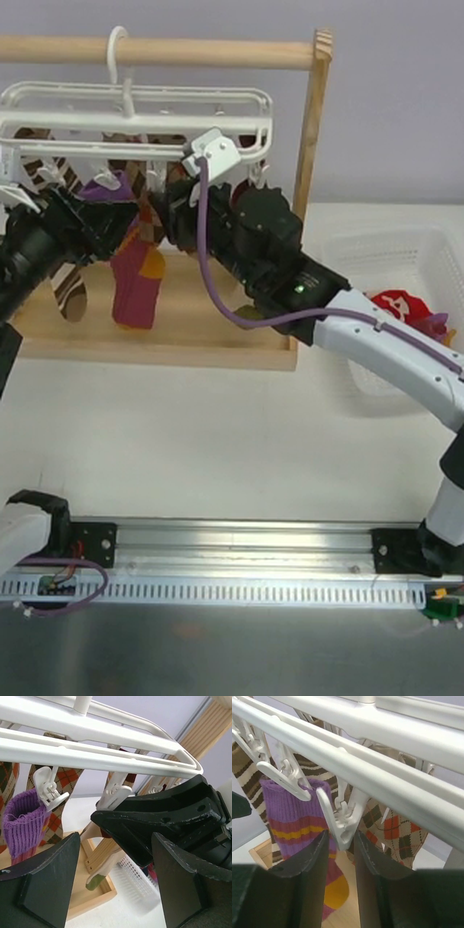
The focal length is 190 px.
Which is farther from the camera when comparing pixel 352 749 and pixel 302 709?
pixel 302 709

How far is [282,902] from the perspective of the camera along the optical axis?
5.0 centimetres

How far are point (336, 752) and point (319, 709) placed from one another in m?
0.057

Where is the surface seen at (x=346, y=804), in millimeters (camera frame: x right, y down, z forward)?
(-1, -5, 118)

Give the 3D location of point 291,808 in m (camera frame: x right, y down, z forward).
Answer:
(-0.052, -0.003, 0.174)

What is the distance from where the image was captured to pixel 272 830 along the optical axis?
0.187m

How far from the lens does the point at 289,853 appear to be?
19.4 cm

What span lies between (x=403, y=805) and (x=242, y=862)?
62.1 centimetres

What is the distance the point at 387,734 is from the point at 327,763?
0.040 meters

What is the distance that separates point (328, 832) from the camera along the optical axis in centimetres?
14.4

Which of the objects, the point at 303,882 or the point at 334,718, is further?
the point at 334,718

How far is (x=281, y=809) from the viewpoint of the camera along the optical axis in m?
0.174

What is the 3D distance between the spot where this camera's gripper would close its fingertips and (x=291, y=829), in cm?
5.8

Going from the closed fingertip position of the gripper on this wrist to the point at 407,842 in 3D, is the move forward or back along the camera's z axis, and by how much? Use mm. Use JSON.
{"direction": "forward", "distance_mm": 88}

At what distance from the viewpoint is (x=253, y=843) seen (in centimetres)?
62.5

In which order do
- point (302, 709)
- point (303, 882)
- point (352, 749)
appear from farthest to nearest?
point (302, 709) > point (352, 749) > point (303, 882)

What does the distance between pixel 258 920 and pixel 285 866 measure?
1.70 inches

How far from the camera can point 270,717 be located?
0.406 ft

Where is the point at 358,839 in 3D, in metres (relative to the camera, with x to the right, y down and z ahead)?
(0.007, 0.017, 0.123)

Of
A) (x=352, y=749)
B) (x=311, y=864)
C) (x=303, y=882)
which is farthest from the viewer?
(x=352, y=749)

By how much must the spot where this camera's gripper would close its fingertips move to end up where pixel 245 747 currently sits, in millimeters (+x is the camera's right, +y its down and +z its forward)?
(-90, -78, 25)

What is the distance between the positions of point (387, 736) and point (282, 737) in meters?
0.064

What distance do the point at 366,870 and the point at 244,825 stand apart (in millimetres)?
661

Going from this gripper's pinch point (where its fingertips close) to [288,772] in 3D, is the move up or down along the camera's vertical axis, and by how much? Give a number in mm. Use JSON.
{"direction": "up", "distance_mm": 49}

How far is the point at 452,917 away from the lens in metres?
0.030

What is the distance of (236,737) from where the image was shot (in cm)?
16.8

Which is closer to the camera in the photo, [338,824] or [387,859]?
[387,859]
